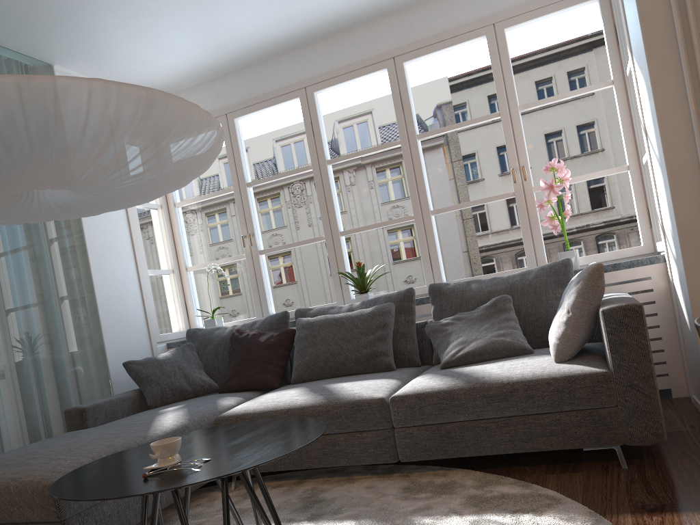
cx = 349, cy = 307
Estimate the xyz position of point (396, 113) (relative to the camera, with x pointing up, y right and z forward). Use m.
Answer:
(1.35, 0.32, 4.19)

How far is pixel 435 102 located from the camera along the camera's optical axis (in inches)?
2265

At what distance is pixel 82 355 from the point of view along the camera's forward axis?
3.88 metres

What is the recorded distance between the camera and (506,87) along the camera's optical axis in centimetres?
392

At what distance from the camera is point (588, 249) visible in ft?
176

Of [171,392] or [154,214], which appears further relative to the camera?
[154,214]

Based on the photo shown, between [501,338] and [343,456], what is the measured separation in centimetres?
99

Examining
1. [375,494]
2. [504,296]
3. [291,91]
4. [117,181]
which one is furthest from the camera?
[291,91]

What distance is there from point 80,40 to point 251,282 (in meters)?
1.97

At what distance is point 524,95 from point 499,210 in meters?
10.4

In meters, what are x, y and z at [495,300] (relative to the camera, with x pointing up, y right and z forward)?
(0.04, 0.79, 3.29)

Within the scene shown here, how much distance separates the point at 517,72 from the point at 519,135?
56.5 m

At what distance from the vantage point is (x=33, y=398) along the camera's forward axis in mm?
3500

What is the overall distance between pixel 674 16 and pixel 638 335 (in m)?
1.49

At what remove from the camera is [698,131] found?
8.85 ft

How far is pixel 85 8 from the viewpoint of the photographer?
3463 mm

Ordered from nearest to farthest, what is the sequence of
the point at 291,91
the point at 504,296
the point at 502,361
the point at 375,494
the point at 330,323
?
1. the point at 375,494
2. the point at 502,361
3. the point at 504,296
4. the point at 330,323
5. the point at 291,91

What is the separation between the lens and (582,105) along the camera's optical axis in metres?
52.6

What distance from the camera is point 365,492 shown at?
2.68 metres

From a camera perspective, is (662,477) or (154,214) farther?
(154,214)

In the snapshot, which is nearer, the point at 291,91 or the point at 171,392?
the point at 171,392

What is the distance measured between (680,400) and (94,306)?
364 centimetres

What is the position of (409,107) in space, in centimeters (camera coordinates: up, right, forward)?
(138, 41, 416)
